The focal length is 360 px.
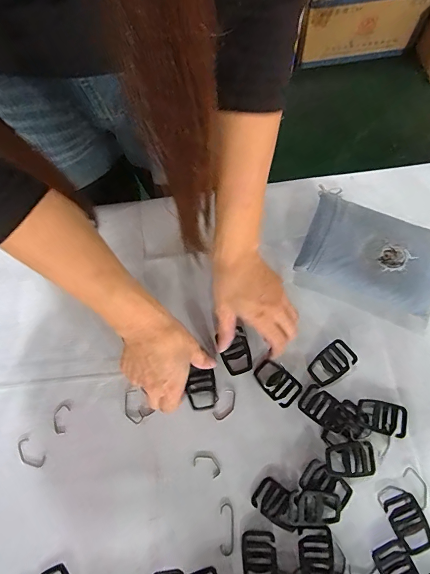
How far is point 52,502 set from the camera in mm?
403

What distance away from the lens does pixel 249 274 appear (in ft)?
1.198

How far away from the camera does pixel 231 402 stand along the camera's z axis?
1.387 feet

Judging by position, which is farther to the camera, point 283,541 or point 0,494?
point 0,494

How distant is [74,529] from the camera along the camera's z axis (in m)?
0.393

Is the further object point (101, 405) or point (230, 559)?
point (101, 405)

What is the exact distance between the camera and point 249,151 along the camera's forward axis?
1.013 feet

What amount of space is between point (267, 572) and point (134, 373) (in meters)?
0.246

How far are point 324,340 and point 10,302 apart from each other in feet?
1.301

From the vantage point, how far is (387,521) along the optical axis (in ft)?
1.227

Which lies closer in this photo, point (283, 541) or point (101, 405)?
point (283, 541)

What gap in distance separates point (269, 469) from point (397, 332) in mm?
219

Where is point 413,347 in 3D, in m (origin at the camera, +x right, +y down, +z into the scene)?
(0.237, 0.072, 0.428)

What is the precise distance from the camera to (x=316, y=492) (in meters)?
0.381

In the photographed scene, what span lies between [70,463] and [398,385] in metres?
0.387

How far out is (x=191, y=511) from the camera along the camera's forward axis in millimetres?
393

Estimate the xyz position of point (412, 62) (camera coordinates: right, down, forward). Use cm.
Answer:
(77.2, -87.4, 142.5)

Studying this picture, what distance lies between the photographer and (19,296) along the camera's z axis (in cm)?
46.8

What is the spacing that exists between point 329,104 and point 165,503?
135.9 centimetres

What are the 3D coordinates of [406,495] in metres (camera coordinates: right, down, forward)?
(0.204, 0.222, 0.380)

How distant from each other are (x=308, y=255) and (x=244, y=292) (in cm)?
12.2
